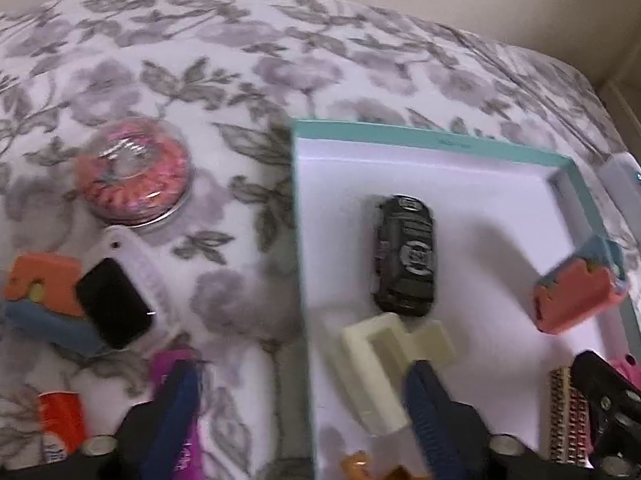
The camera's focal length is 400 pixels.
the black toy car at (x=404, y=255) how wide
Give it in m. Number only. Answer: 0.034
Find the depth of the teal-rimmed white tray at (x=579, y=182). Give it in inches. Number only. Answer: 10.2
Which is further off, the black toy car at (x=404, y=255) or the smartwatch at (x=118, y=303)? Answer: black toy car
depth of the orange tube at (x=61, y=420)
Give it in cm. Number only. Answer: 14.8
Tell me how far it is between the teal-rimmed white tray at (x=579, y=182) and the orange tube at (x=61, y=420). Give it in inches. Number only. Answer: 14.7
